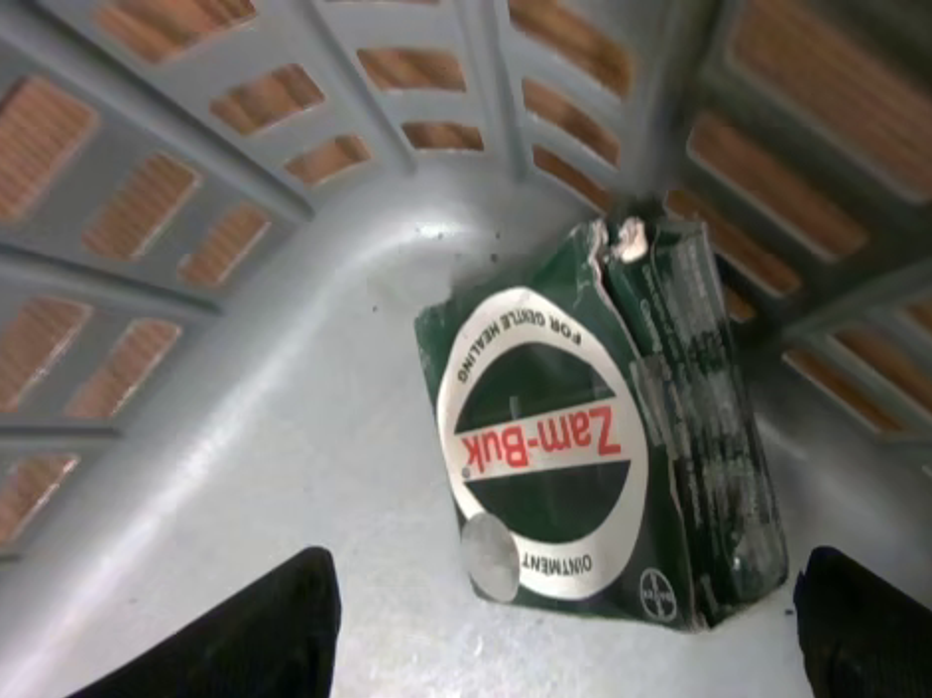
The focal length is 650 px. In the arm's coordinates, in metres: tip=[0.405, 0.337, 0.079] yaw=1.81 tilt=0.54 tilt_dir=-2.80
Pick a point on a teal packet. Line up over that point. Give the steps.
Teal packet: pixel (607, 476)
Spot straight below the gripper: (560, 563)
Offset right in the picture: about 0.008 m
Offset up in the picture: about 0.016 m
Picture right, in the arm's axes = (cos(yaw), sin(yaw)) = (cos(1.81), sin(1.81)) = (-0.237, 0.972)
Picture up, in the arm's axes = (-sin(yaw), cos(yaw)) = (-0.972, -0.237)
Move = offset right * picture right + offset up * picture up = 0.008 * (-0.237, 0.972) + 0.016 * (-0.972, -0.237) = (-0.017, 0.004) m
Target = tip + move = (0.405, 0.337) + (-0.017, 0.004) = (0.388, 0.341) m
Distance to move = sqrt((-0.017)^2 + 0.004^2) = 0.017 m
Lined up to begin with (within 0.02 m)? 0.017 < 0.02, so yes
